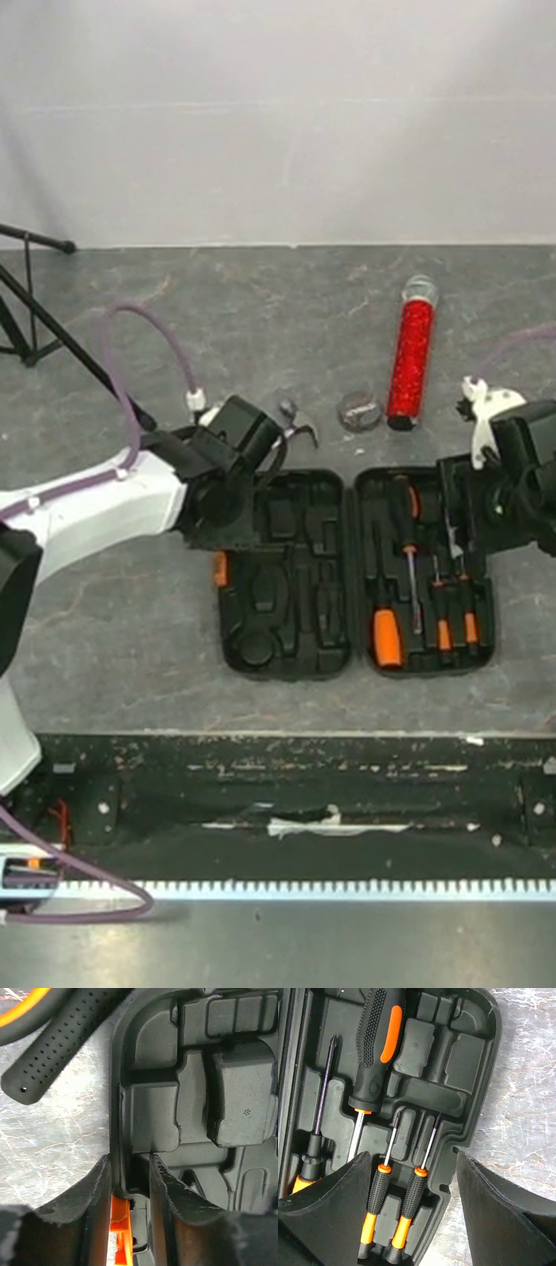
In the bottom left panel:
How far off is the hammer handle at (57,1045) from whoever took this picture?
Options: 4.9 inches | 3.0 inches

4.9 inches

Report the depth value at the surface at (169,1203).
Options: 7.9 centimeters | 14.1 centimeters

7.9 centimeters

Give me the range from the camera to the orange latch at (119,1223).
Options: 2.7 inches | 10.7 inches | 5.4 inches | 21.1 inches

5.4 inches

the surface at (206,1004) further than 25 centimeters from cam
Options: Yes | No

No

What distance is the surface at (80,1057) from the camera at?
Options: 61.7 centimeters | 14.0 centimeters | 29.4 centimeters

14.0 centimeters

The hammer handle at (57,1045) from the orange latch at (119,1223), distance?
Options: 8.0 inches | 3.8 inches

3.8 inches

